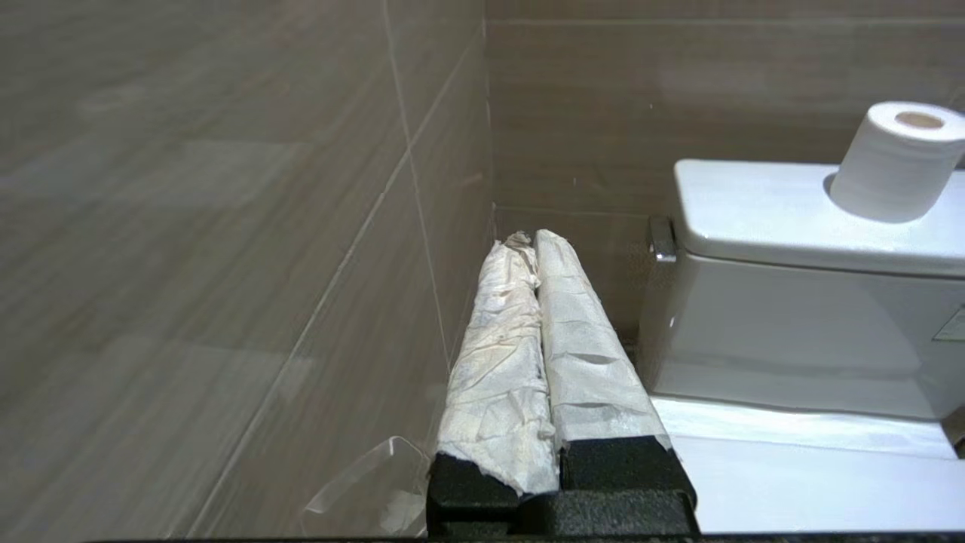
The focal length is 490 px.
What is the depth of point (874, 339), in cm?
59.6
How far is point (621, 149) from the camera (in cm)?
76.3
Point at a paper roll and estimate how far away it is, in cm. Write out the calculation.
Pixel: (897, 158)
Endpoints: (870, 220), (931, 104)
Span in the image = sqrt((931 - 870)**2 + (220 - 104)**2) = 131 px
Physical span ~ 13.4 cm
Distance from the camera = focal length * physical span / span in the image = 490 * 13.4 / 131 = 50.1 cm
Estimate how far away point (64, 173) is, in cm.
14.3
